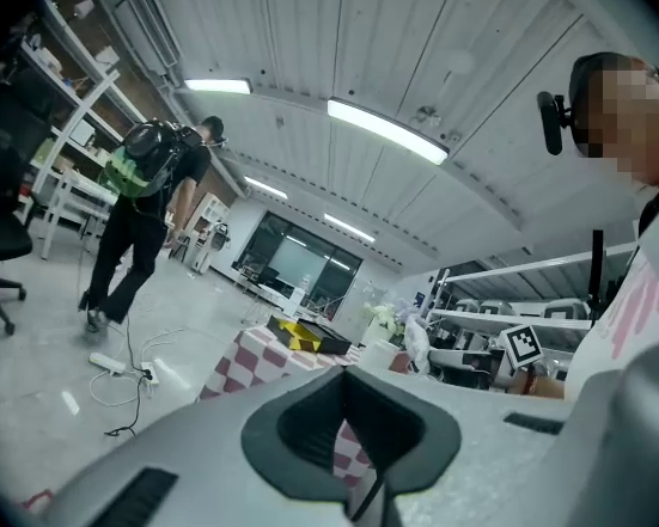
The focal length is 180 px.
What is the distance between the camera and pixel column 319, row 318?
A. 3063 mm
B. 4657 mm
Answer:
B
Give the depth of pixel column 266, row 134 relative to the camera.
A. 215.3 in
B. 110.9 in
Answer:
B
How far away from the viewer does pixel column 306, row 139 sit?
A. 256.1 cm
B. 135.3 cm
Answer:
A
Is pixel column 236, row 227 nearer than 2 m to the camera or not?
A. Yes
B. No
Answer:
B
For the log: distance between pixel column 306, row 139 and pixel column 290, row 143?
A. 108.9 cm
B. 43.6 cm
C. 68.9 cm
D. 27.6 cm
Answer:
B
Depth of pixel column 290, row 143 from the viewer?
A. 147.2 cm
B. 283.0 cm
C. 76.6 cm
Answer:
B
